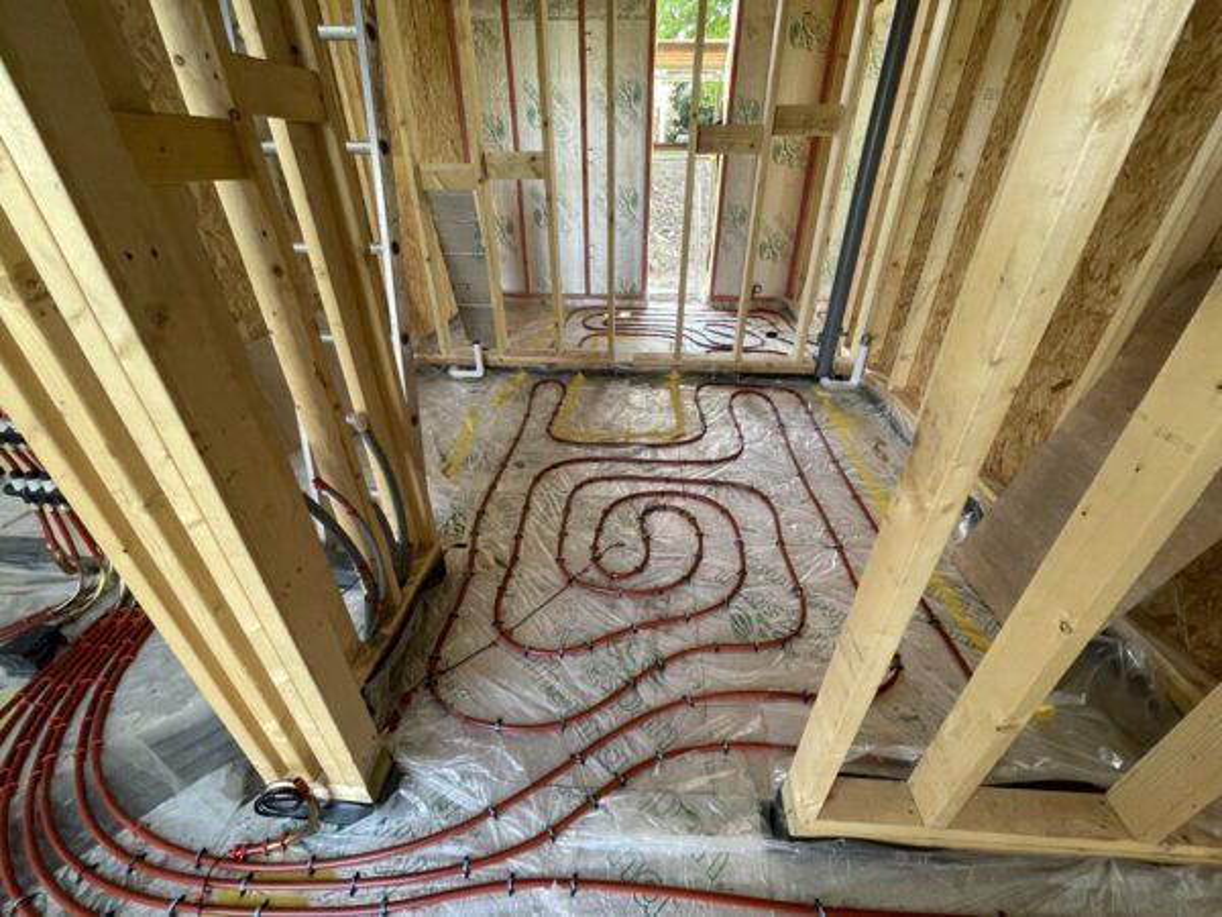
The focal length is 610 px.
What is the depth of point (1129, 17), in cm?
83.5
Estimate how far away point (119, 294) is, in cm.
110.0
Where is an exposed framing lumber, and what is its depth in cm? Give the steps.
Position in the image: (182, 147)
Endpoints: (119, 129), (245, 162)
Size in pixels = sqrt((245 - 119)^2 + (162 - 129)^2) = 130 px
True size ≈ 28.0 cm
Depth = focal length * true size / size in pixels = 610 * 28.0 / 130 = 131.4 cm
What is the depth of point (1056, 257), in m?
0.954
